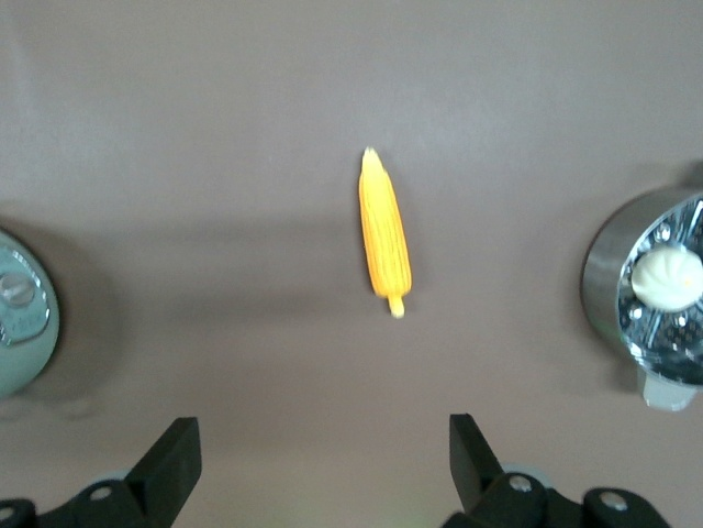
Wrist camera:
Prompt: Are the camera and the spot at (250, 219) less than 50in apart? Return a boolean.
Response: True

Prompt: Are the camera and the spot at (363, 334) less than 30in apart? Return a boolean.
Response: True

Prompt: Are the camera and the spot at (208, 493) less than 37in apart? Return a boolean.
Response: True

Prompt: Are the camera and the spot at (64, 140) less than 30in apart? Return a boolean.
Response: True

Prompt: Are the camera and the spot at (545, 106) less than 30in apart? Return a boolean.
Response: True

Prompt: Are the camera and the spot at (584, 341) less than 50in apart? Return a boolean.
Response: True

